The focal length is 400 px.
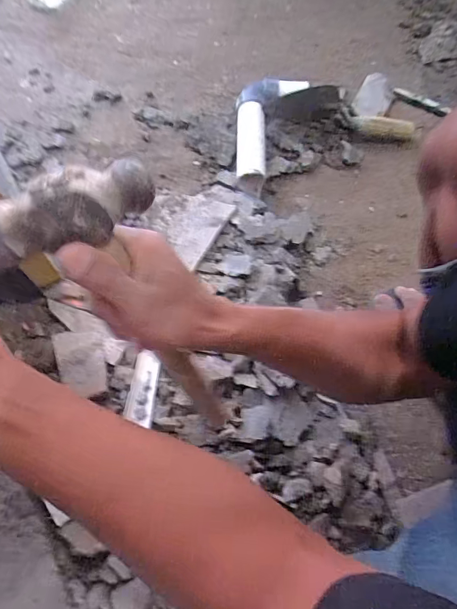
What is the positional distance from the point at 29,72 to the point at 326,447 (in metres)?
0.855

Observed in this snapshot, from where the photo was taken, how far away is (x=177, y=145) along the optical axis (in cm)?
72.9

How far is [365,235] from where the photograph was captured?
70.1 centimetres

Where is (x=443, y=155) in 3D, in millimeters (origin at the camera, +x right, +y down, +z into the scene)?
(194, -134, 361)

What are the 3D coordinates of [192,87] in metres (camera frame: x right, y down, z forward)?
(-0.070, -0.415, 0.766)

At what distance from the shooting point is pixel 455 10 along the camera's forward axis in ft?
2.824

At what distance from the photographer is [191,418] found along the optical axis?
0.520 m

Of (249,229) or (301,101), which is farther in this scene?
(301,101)

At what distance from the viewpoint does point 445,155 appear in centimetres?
36.0

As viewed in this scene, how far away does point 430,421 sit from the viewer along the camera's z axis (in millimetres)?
594

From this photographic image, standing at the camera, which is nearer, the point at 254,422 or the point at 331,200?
the point at 254,422

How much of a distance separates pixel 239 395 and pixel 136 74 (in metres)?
0.658

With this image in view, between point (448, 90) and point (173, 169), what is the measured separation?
56.6 centimetres

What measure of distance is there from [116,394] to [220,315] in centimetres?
32.0

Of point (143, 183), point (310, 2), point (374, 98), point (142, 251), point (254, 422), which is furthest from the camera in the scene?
point (310, 2)

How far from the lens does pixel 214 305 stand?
29.1cm

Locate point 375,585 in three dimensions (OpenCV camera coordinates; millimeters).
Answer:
(85, 162, 231)

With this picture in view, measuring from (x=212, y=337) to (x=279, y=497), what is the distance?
1.040 ft

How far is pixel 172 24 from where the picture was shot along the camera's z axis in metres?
0.851

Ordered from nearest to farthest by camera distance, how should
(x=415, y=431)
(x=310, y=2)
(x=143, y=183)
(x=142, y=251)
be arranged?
(x=143, y=183) < (x=142, y=251) < (x=415, y=431) < (x=310, y=2)

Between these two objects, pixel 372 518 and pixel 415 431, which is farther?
pixel 415 431

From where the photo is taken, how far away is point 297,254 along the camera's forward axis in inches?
26.13

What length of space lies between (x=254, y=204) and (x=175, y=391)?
0.333 metres
